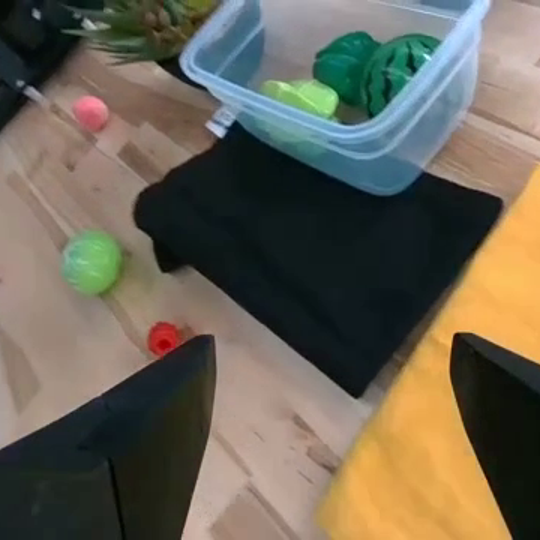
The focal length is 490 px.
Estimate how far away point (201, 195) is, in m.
0.368
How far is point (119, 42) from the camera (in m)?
0.381
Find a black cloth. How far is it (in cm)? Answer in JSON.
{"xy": [335, 260], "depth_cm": 30.9}
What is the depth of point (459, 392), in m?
0.100
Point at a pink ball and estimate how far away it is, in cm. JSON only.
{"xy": [92, 113], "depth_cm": 49.2}
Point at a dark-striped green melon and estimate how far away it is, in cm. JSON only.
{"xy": [398, 59], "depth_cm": 28.2}
